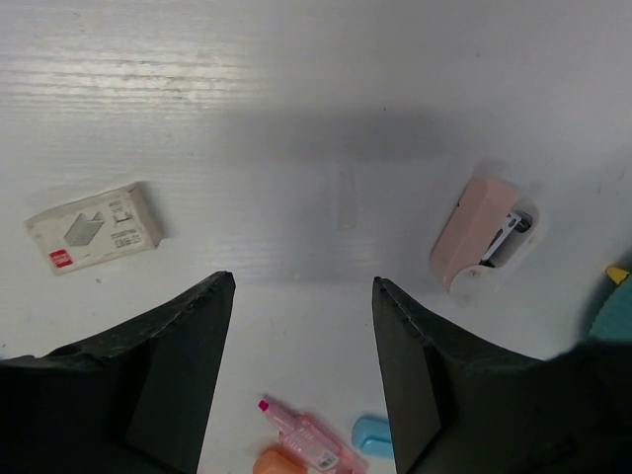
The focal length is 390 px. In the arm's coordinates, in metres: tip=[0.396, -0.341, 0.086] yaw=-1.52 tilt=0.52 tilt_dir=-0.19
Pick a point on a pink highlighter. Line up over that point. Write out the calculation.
Pink highlighter: at (303, 434)
Going straight down, the gripper lands at: (289, 225)
Error right in the picture ≈ 0.005 m
Error up in the picture ≈ -0.151 m
Picture right, in the arm's axes = (cos(yaw), sin(yaw)) = (cos(-1.52), sin(-1.52)) = (0.051, -0.999)
Picture up, in the arm's axes = (-sin(yaw), cos(yaw)) = (0.999, 0.051)
Move = error right × picture right + error up × picture up = 0.005 × (0.051, -0.999) + (-0.151) × (0.999, 0.051) = (-0.151, -0.013) m
Goal = tip + move = (0.396, -0.341) + (-0.151, -0.013) = (0.245, -0.354) m
Distance to move = √((-0.151)² + (-0.013)²) = 0.152 m
Lined up already (within 0.02 m)? 0.152 ≥ 0.02, so no
